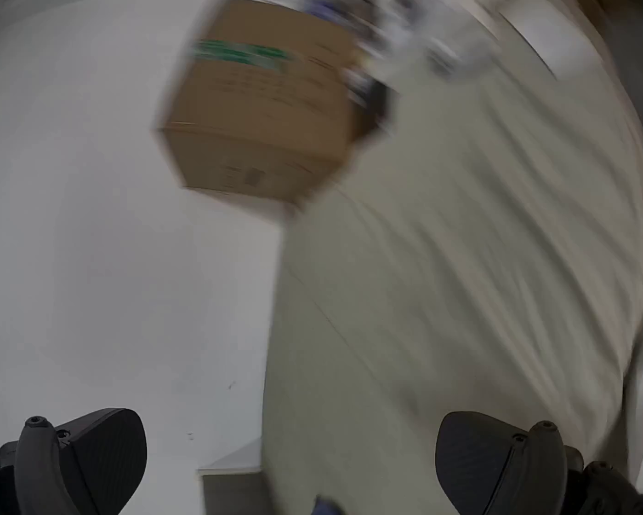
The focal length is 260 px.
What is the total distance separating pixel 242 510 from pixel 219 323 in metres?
0.961

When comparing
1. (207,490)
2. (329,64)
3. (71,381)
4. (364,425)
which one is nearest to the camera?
(364,425)

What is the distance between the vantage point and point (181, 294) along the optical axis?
102.9 centimetres

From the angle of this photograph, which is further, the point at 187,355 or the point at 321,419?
the point at 187,355

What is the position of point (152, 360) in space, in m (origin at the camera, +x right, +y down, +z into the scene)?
(-0.767, 0.455, 0.957)

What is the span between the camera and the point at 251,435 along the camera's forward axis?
1156mm

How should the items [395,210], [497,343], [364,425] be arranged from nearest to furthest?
[497,343] < [395,210] < [364,425]

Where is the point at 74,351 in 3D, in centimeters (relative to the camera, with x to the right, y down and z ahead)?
(-113.7, 39.9, 77.9)

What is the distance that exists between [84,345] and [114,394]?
280 millimetres

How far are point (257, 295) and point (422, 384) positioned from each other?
0.974 m

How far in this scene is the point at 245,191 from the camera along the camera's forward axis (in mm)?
1066

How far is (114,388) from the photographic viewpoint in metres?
0.859

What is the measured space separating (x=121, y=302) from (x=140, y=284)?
0.413 ft

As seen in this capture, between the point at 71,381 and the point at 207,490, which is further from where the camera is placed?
the point at 207,490

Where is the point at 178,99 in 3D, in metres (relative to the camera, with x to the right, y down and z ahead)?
(-0.320, -0.390, 0.491)

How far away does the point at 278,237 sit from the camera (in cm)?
98.7

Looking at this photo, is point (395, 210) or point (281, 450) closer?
point (395, 210)

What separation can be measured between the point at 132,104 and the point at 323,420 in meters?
1.521

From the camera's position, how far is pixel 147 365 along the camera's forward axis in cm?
94.6

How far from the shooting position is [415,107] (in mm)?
335

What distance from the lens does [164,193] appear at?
998 mm

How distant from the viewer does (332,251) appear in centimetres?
56.9

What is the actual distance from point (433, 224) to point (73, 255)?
1318 millimetres
